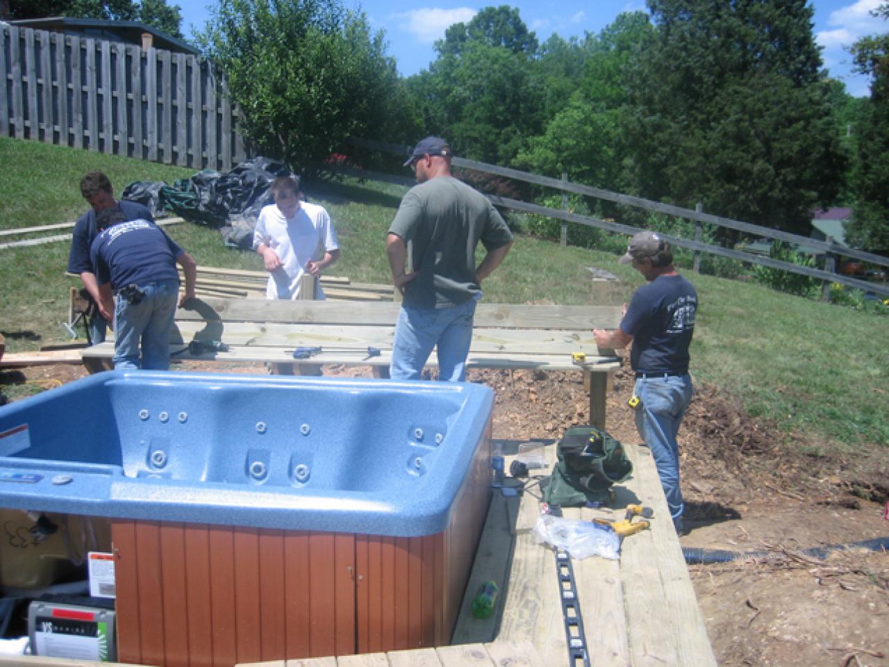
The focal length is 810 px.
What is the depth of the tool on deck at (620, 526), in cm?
367.2
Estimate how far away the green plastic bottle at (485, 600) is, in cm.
287.9
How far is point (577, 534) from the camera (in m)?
3.486
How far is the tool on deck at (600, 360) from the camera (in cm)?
538.3
